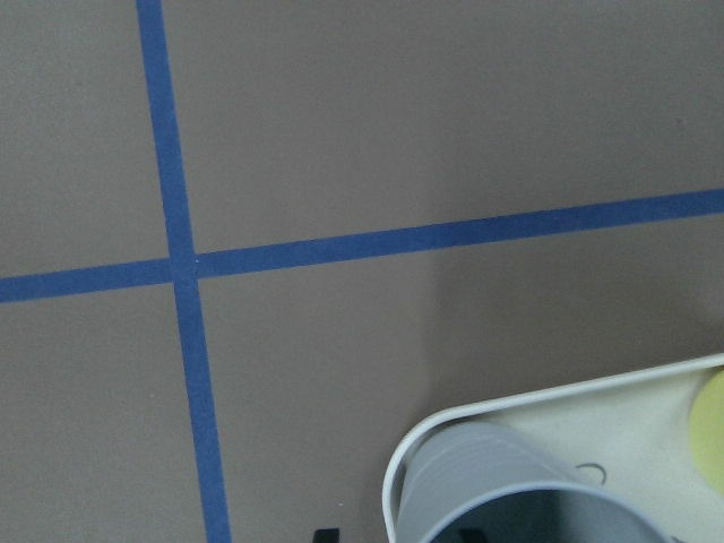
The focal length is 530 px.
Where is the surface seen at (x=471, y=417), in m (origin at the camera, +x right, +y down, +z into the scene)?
(0.043, 0.056, 0.206)

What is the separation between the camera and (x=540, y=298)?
209 mm

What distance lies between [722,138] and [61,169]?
26.2 cm

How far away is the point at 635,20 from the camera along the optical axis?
20.7cm

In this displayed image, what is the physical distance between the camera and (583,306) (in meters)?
0.209

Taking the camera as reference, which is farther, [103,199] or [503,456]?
[103,199]

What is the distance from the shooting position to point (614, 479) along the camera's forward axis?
20.9cm

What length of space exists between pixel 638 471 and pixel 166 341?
0.195 m

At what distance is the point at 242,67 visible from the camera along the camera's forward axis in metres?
0.207

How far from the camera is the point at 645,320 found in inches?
8.25

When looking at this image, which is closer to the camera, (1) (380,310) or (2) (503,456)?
(2) (503,456)

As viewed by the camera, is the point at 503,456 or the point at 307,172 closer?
the point at 503,456

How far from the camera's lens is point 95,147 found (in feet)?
0.681

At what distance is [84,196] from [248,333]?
0.084 m

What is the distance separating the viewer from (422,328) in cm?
20.9

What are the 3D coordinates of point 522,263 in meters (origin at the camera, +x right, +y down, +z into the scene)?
(0.063, -0.005, 0.209)

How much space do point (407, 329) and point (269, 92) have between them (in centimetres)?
10.9

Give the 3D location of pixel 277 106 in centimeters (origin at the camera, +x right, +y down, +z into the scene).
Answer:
(-3.3, -6.6, 20.7)

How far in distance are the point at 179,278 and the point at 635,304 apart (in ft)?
0.596

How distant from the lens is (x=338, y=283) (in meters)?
0.209

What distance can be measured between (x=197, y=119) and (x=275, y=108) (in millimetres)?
31
